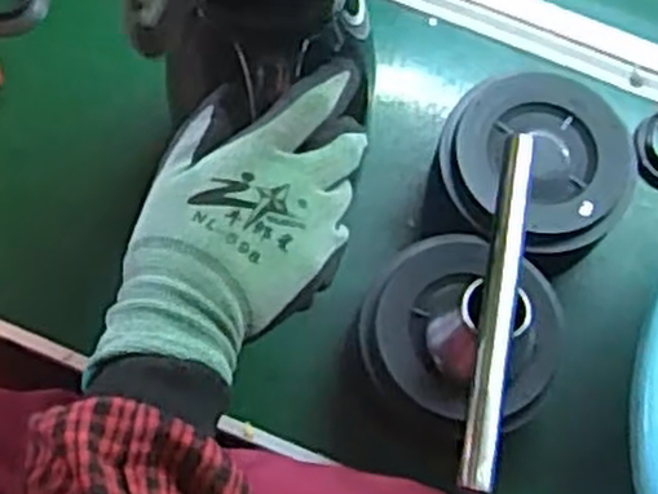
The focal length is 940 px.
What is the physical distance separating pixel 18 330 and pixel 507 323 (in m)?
0.319

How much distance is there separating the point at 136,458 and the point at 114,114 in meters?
0.365

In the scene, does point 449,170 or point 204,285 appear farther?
point 449,170

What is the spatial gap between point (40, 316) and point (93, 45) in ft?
0.670

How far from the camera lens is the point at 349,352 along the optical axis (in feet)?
2.024

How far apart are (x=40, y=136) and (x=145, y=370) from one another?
12.72 inches

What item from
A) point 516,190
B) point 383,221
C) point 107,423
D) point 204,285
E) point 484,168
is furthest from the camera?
point 383,221

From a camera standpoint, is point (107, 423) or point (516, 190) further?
point (516, 190)

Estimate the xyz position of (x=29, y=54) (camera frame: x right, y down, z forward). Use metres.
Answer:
(-0.215, -0.138, 0.677)

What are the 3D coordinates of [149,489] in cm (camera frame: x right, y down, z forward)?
(-6.8, 9.1, 35.0)

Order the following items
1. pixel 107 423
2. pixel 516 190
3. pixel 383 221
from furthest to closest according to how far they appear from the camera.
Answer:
pixel 383 221 → pixel 516 190 → pixel 107 423

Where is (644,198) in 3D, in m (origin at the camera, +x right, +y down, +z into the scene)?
(0.219, -0.034, 0.656)

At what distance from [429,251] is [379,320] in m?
0.054

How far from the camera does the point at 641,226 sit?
65.0 centimetres

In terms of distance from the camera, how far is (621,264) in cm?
64.1

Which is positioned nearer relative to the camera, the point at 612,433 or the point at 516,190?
the point at 516,190

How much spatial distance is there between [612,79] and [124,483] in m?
0.491

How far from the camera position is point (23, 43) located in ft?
2.230

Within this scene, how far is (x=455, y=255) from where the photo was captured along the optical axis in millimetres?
574

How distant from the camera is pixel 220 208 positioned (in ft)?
1.390

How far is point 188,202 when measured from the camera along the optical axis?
0.424 m

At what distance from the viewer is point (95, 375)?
0.381 m

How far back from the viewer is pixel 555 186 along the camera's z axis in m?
0.592
